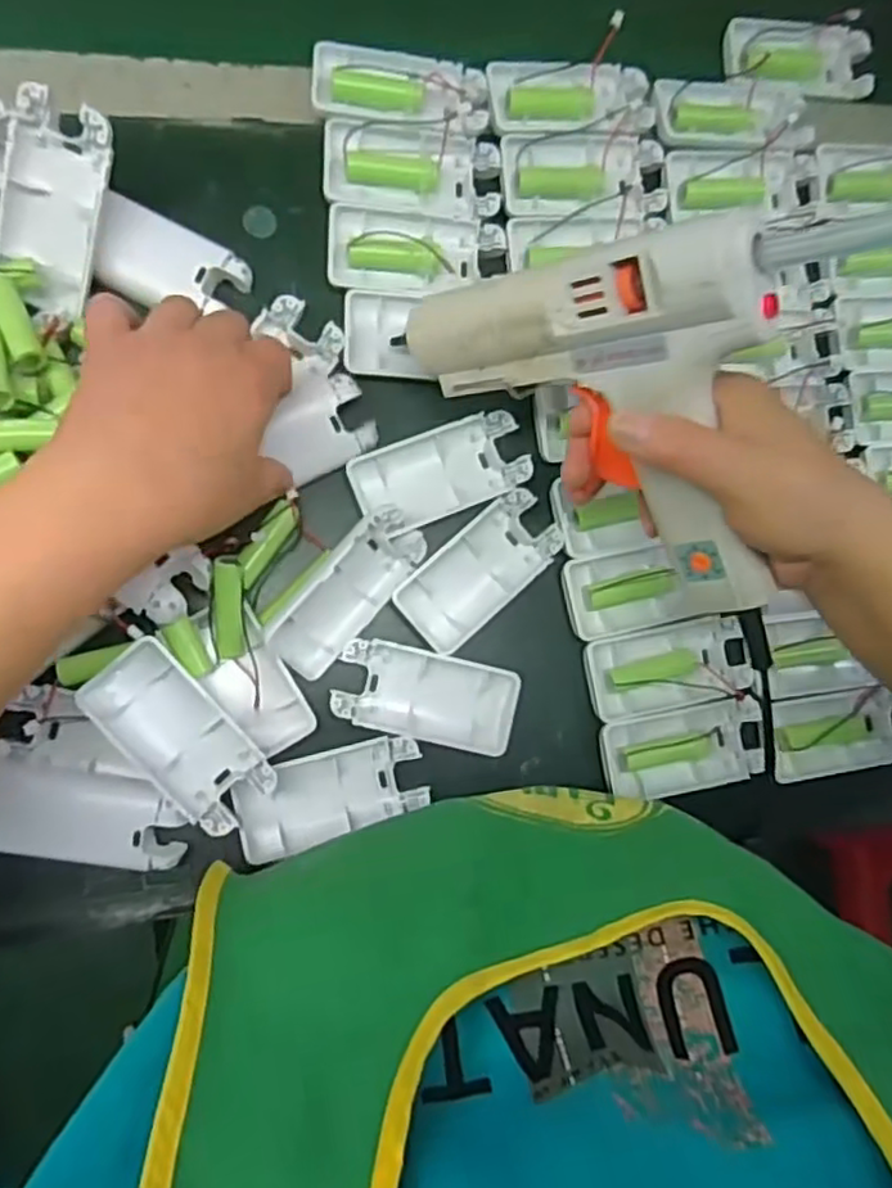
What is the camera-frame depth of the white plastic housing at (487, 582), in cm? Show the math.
Opposite edges: (404, 617), (535, 497)
Actual span across the view ≈ 9.6 cm
Span in the image = √((535 - 404)² + (617 - 497)²) = 178 px
Focal length ≈ 810 px
Distance = focal length · actual span / span in the image = 810 · 9.6 / 178 = 43.7 cm
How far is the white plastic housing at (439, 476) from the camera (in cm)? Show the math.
Opposite edges: (362, 515), (529, 456)
Actual span across the view ≈ 9.5 cm
Span in the image = √((529 - 362)² + (515 - 456)²) = 177 px
Distance = focal length · actual span / span in the image = 810 · 9.5 / 177 = 43.5 cm
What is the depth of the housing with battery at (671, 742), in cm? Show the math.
Opposite edges: (603, 768), (765, 734)
Actual span across the view ≈ 9.2 cm
Span in the image = √((765 - 603)² + (768 - 734)²) = 166 px
Distance = focal length · actual span / span in the image = 810 · 9.2 / 166 = 44.9 cm
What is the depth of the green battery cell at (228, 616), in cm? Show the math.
Opposite edges: (225, 558), (230, 659)
Actual span across the view ≈ 4.9 cm
Span in the image = √((230 - 225)² + (659 - 558)²) = 101 px
Distance = focal length · actual span / span in the image = 810 · 4.9 / 101 = 39.3 cm
